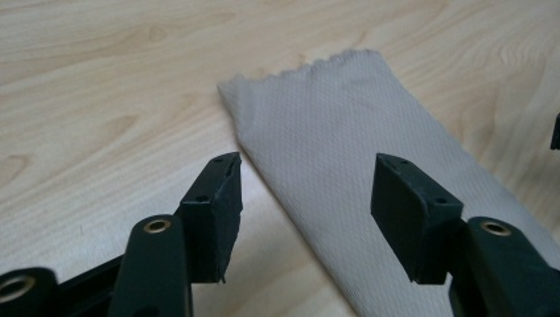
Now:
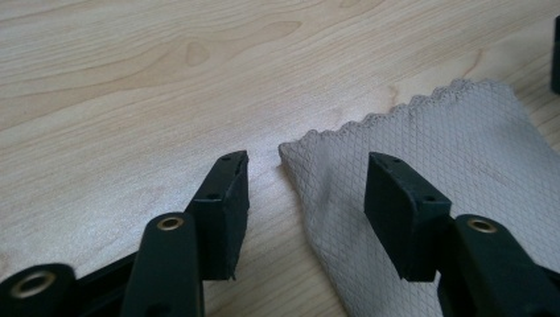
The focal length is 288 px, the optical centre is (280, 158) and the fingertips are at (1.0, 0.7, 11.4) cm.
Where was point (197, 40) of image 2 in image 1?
[157, 25]
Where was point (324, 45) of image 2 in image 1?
[252, 28]
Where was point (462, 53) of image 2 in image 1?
[351, 34]
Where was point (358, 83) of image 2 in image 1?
[276, 52]
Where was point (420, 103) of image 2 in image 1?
[319, 64]
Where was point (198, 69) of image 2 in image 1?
[159, 43]
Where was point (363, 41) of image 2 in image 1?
[281, 26]
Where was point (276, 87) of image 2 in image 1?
[218, 55]
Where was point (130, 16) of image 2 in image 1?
[104, 8]
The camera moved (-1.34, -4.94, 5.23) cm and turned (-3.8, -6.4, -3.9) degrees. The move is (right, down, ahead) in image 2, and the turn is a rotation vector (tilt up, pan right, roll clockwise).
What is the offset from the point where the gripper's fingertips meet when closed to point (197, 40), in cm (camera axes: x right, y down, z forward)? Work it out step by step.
Match in image 1: (157, 25)
Lens distortion: small
With the camera's turn undone = (157, 25) rotated by (3.8, 6.4, 3.9) degrees = (200, 0)
Parallax in y = 0 - 40 = -40 px
Pixels from centre = 0 - 158 = -158 px
Depth = (focal length * move down - pixels from centre * move ahead) / parallax = (288 * (-4.94) - (-158) * 5.23) / (-40) = (-1422.72 - (-826.34)) / (-40) = -596.38 / (-40) = 14.9 cm
Right of the camera = (x - centre x) * depth / focal length = (197 - 280) * 14.9 / 288 = -4.3 cm
Down from the camera = (y - centre y) * depth / focal length = (40 - 158) * 14.9 / 288 = -6.1 cm
From the fingertips = (right, down, depth) - fingertips = (-4.3, -6.1, 14.9) - (1.0, 0.7, 11.4) = (-5.3, -6.8, 3.5) cm
Is that point where the fingertips would close? no
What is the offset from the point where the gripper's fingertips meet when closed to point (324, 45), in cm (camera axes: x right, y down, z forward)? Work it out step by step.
Match in image 1: (252, 28)
Lens distortion: small
With the camera's turn undone = (252, 28) rotated by (3.8, 6.4, 3.9) degrees = (294, 4)
Parallax in y = 4 - 45 = -41 px
Pixels from centre = 4 - 158 = -154 px
Depth = (focal length * move down - pixels from centre * move ahead) / parallax = (288 * (-4.94) - (-154) * 5.23) / (-41) = (-1422.72 - (-805.42)) / (-41) = -617.3 / (-41) = 15.1 cm
Right of the camera = (x - centre x) * depth / focal length = (324 - 280) * 15.1 / 288 = 2.3 cm
Down from the camera = (y - centre y) * depth / focal length = (45 - 158) * 15.1 / 288 = -5.9 cm
From the fingertips = (right, down, depth) - fingertips = (2.3, -5.9, 15.1) - (1.0, 0.7, 11.4) = (1.3, -6.6, 3.7) cm
Is that point where the fingertips would close? no
